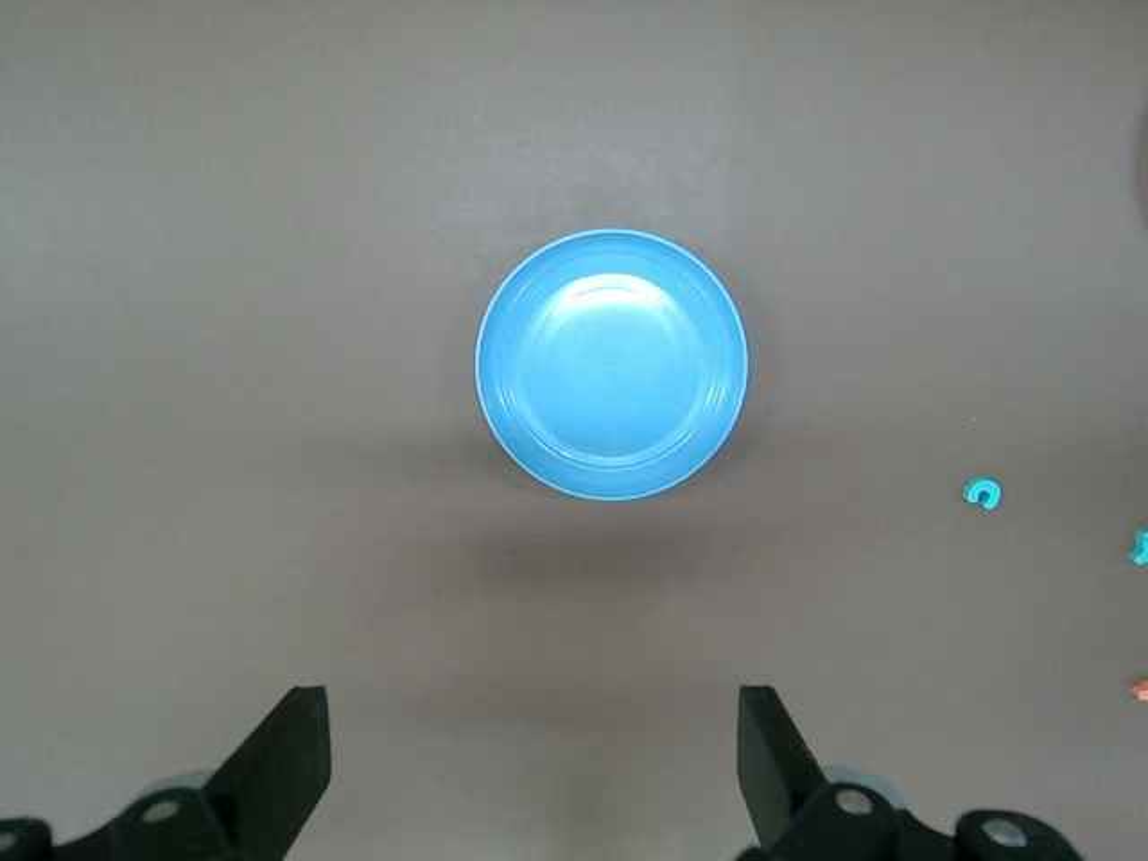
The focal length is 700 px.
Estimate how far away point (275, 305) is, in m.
0.526
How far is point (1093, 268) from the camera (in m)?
0.508
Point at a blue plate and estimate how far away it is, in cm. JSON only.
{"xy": [612, 363], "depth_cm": 52.5}
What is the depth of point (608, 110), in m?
0.495
